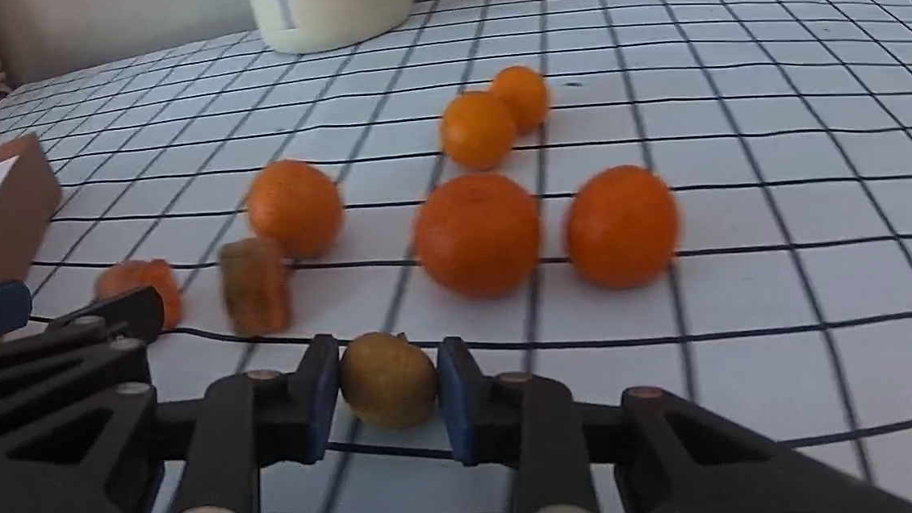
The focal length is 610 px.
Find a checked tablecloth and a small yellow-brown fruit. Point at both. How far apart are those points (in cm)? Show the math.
Checked tablecloth: pixel (765, 162), depth: about 22.4 cm
Small yellow-brown fruit: pixel (389, 381), depth: about 12.8 cm
Offset in the image plane: about 17.1 cm
Depth offset = 22.4 - 12.8 = 9.6 cm
Straight-line distance = sqrt(offset in the image plane^2 + depth offset^2) = sqrt(17.1^2 + 9.6^2) = 19.6 cm
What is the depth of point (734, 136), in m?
0.245
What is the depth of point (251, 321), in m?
0.197
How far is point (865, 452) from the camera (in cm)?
11.1
